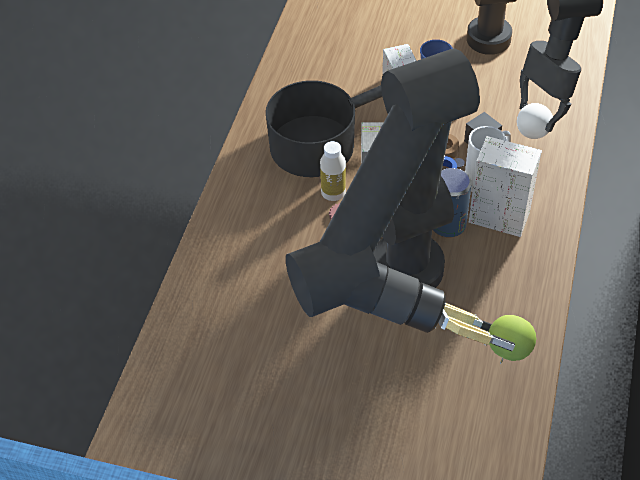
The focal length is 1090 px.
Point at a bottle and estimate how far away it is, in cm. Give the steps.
Pixel: (333, 172)
Endpoints: (320, 171), (345, 171)
Apparent size = 345 - 320 = 25 px
Physical size ≈ 4.6 cm
Depth = focal length · physical size / apparent size = 1090 · 4.6 / 25 = 200.6 cm
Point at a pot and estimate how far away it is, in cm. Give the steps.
Pixel: (312, 122)
Endpoints: (318, 176), (325, 82)
Apparent size = √((325 - 318)² + (176 - 82)²) = 94 px
Physical size ≈ 19.1 cm
Depth = focal length · physical size / apparent size = 1090 · 19.1 / 94 = 221.5 cm
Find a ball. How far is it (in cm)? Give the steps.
Pixel: (533, 120)
Endpoints: (529, 137), (538, 104)
Apparent size = √((538 - 529)² + (137 - 104)²) = 34 px
Physical size ≈ 6.2 cm
Depth = focal length · physical size / apparent size = 1090 · 6.2 / 34 = 198.8 cm
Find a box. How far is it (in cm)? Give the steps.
Pixel: (504, 185)
Endpoints: (474, 179), (532, 194)
Apparent size = √((532 - 474)² + (194 - 179)²) = 60 px
Physical size ≈ 10.3 cm
Depth = focal length · physical size / apparent size = 1090 · 10.3 / 60 = 187.1 cm
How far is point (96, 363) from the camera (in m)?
2.618
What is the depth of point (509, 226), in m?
1.967
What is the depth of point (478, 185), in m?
1.917
